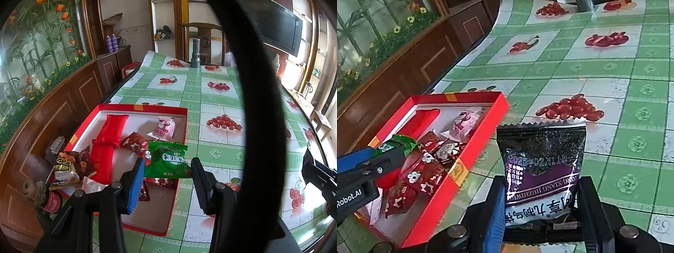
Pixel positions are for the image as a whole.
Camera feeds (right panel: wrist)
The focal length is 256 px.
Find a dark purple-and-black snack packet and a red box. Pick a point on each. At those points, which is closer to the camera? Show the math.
Dark purple-and-black snack packet: pixel (544, 164), depth: about 11.7 cm
Red box: pixel (447, 191), depth: about 27.8 cm
Compare the depths: 11.7 < 27.8
Closer: dark purple-and-black snack packet
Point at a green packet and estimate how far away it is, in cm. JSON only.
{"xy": [401, 144], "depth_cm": 22.0}
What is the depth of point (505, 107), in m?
0.38
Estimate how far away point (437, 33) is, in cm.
134.2
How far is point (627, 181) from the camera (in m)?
0.24
